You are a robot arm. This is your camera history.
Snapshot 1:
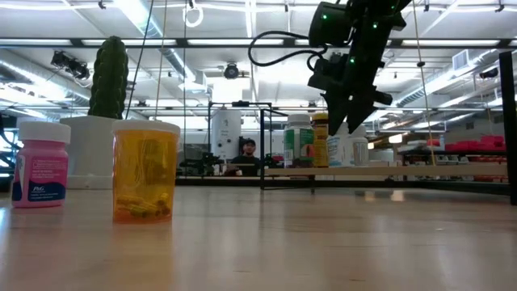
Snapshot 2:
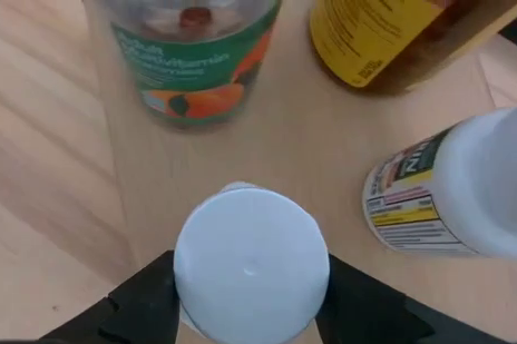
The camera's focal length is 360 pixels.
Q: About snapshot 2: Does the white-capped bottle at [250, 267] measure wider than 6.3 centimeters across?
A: No.
